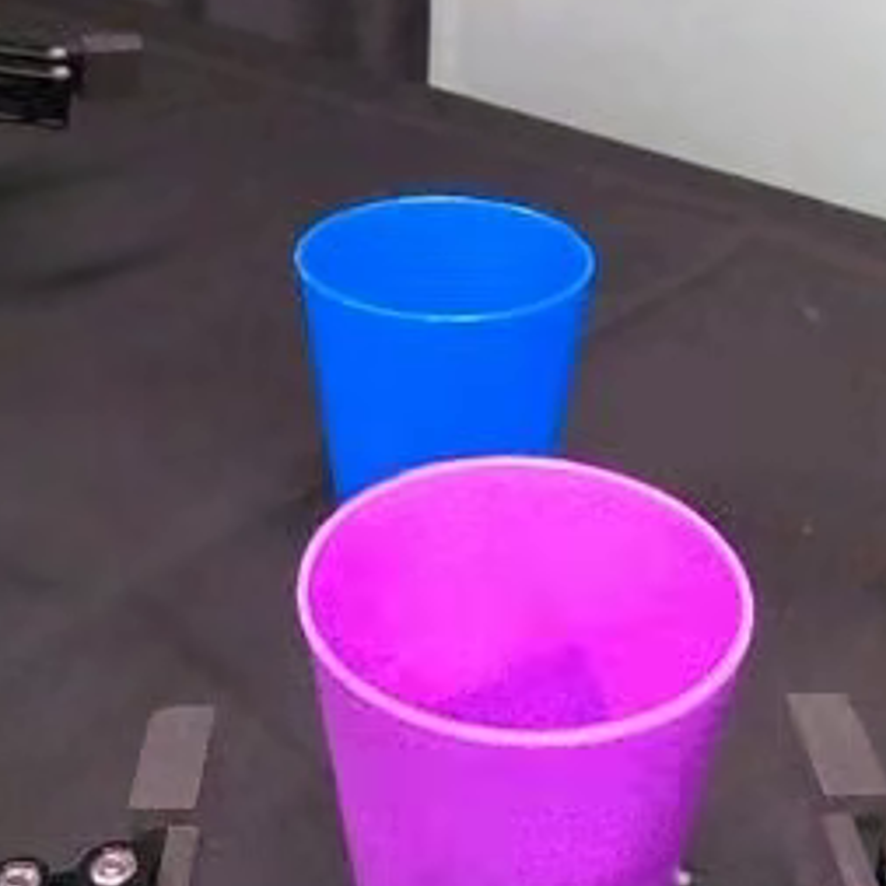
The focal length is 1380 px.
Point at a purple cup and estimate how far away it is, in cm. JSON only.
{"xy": [527, 625], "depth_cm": 23.5}
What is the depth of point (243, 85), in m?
0.67
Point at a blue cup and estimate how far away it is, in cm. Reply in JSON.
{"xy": [404, 281], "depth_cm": 32.8}
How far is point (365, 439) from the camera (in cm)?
29.5
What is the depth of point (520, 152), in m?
0.59
